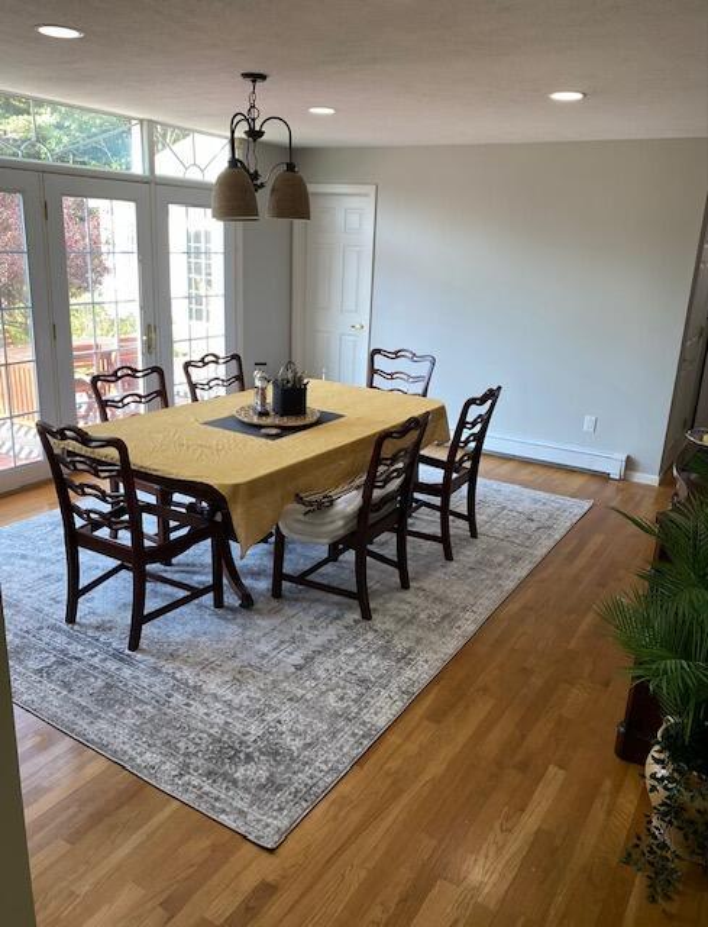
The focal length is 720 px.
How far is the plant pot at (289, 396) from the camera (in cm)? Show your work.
Opposite edges: (283, 381), (283, 417)
Physical span: about 18.5 cm
Span in the image = 417 - 381 = 36 px
Distance = focal length * physical span / span in the image = 720 * 18.5 / 36 = 370.0 cm
